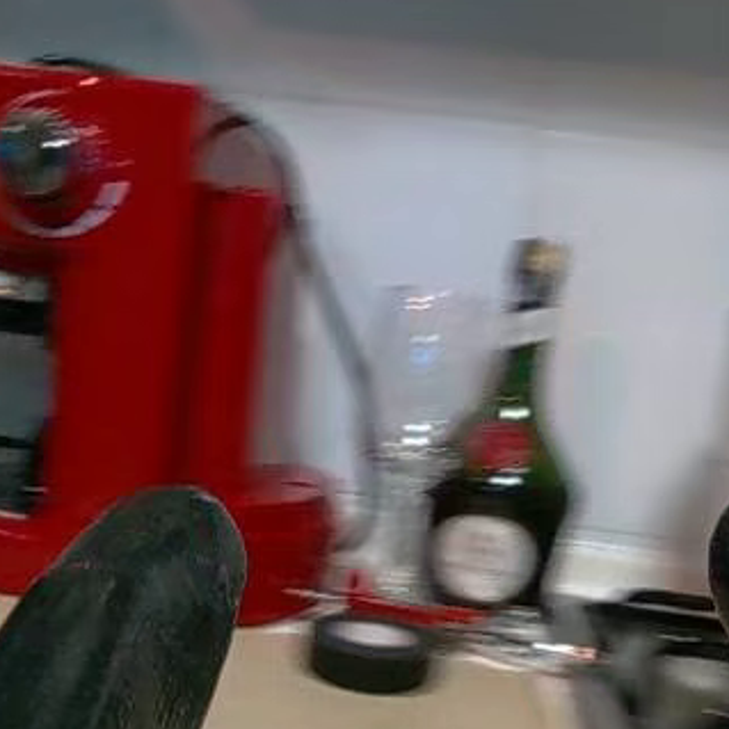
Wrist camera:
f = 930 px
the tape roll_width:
61 mm
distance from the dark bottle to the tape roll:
170 mm
